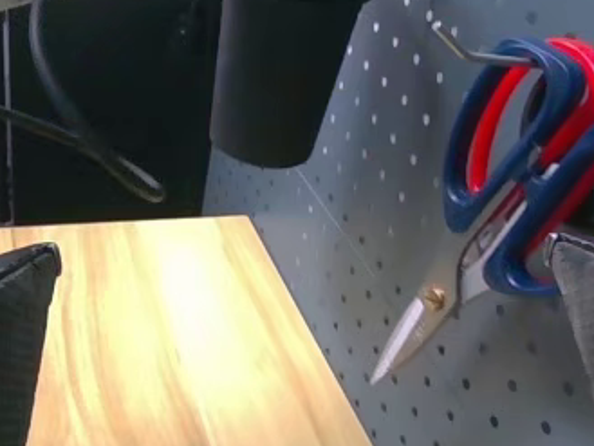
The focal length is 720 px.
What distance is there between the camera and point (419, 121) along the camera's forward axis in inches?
15.12

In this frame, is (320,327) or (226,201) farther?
(226,201)

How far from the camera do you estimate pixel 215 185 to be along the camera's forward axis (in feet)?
2.413

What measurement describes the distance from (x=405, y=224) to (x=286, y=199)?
0.182 meters

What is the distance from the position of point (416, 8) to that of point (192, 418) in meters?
0.280

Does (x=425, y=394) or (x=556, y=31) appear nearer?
(x=556, y=31)

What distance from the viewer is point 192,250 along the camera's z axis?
0.610m

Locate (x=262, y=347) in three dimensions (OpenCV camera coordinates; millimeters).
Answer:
(-25, 90, 519)

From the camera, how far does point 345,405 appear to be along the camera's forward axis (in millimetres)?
484

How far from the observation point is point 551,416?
12.46 inches

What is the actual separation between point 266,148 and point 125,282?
195 mm

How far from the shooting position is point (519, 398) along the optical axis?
335 millimetres

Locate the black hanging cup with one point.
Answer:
[282,42]

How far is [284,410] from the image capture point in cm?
47.1

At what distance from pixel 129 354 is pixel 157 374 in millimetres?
27

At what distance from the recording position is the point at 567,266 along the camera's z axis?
0.107 meters

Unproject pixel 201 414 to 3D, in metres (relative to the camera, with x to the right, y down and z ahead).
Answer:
(-0.062, 0.123, 0.456)

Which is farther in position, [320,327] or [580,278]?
[320,327]
